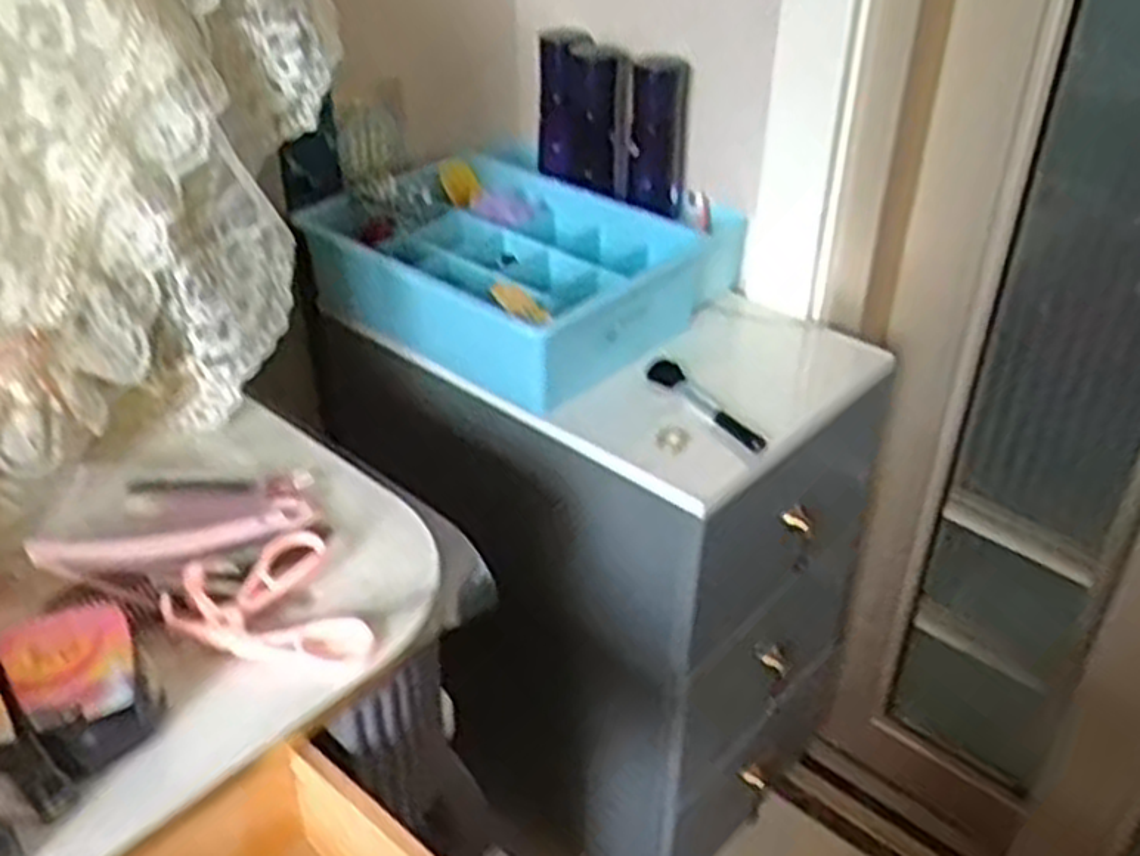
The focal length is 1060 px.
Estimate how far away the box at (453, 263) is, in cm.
90.1
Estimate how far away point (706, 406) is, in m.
0.764
